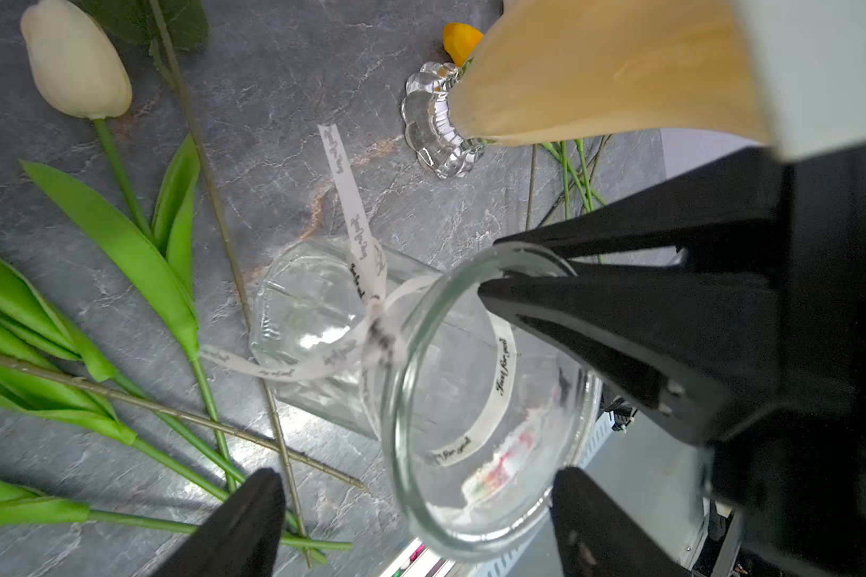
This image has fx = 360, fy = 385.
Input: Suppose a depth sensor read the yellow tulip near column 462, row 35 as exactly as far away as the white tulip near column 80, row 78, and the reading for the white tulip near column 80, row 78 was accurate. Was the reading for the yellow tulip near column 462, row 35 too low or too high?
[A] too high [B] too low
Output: [B]
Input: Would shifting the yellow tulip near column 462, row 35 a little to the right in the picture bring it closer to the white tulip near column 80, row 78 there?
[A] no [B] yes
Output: [A]
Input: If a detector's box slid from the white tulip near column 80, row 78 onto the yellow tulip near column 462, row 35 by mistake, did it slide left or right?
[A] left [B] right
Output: [B]
